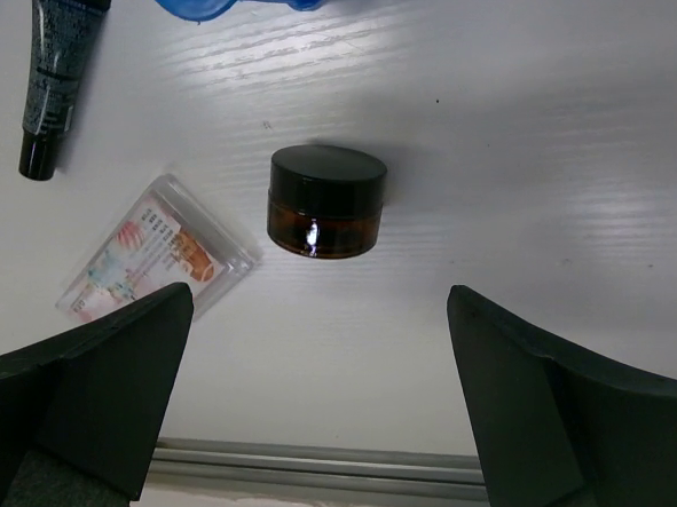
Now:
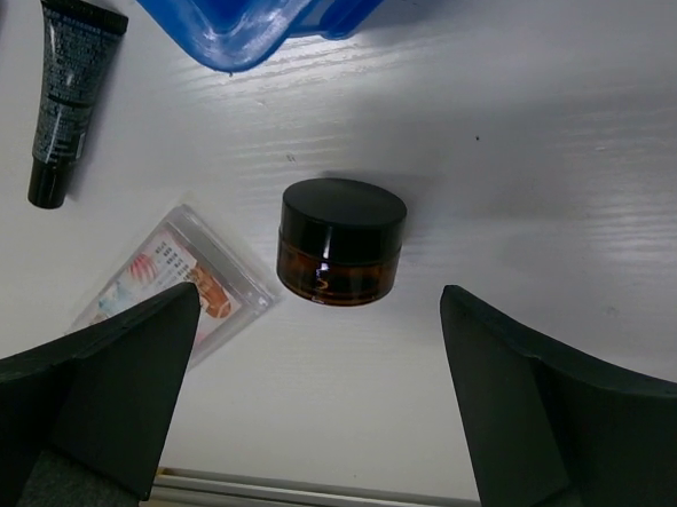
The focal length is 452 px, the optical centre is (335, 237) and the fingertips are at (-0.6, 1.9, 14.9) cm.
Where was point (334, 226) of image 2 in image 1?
[321, 182]
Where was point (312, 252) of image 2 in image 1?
[301, 208]
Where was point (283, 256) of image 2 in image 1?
[273, 215]
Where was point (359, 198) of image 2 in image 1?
[342, 159]
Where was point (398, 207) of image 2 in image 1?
[379, 166]
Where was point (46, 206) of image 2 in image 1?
[37, 178]
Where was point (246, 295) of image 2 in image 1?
[229, 258]
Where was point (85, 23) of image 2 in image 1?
out of view
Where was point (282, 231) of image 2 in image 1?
[271, 192]
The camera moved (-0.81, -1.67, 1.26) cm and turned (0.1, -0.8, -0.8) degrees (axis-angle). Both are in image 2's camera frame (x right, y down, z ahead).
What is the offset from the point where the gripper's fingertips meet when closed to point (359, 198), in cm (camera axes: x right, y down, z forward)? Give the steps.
Same point in image 1: (342, 159)
Lens distortion: small
Without the rotation = (342, 159) rotated by (-0.1, 0.8, 0.8) degrees = (349, 160)
Parallax in y = 160 - 198 = -38 px
Pixels from centre = 160 - 237 = -77 px
Depth = (focal length * move down - pixels from centre * move ahead) / parallax = (452 * (-1.67) - (-77) * 1.26) / (-38) = (-754.84 - (-97.02)) / (-38) = -657.82 / (-38) = 17.3 cm
Right of the camera = (x - centre x) * depth / focal length = (359 - 335) * 17.3 / 452 = 0.9 cm
Down from the camera = (y - centre y) * depth / focal length = (198 - 237) * 17.3 / 452 = -1.5 cm
Offset = (right, down, depth) - fingertips = (0.9, -1.5, 17.3) - (-0.6, 1.9, 14.9) = (1.5, -3.4, 2.4) cm
If I closed now, would that point be between the fingertips? no
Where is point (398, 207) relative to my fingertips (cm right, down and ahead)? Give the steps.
Same point in image 1: (379, 166)
Lens distortion: small
Without the rotation = (379, 166) rotated by (-0.1, 0.8, 0.8) degrees = (386, 167)
Parallax in y = 167 - 207 = -40 px
Pixels from centre = 167 - 237 = -70 px
Depth = (focal length * move down - pixels from centre * move ahead) / parallax = (452 * (-1.67) - (-70) * 1.26) / (-40) = (-754.84 - (-88.2)) / (-40) = -666.64 / (-40) = 16.7 cm
Right of the camera = (x - centre x) * depth / focal length = (398 - 335) * 16.7 / 452 = 2.3 cm
Down from the camera = (y - centre y) * depth / focal length = (207 - 237) * 16.7 / 452 = -1.1 cm
Offset = (right, down, depth) - fingertips = (2.3, -1.1, 16.7) - (-0.6, 1.9, 14.9) = (2.9, -3.0, 1.8) cm
If I closed now, would that point be between the fingertips? no
